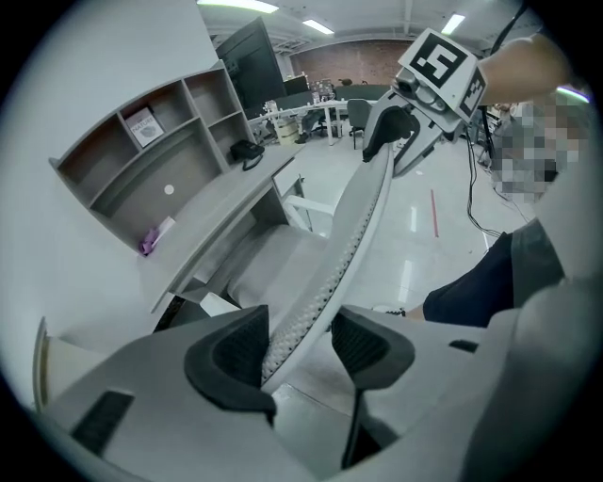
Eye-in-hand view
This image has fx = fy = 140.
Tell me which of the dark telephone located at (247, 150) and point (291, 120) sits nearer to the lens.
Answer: dark telephone located at (247, 150)
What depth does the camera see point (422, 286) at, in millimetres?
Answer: 765
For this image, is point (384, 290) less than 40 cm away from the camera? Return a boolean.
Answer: false
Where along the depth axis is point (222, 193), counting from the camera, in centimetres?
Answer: 58.5
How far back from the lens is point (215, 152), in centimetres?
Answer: 65.0
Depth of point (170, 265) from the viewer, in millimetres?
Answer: 390
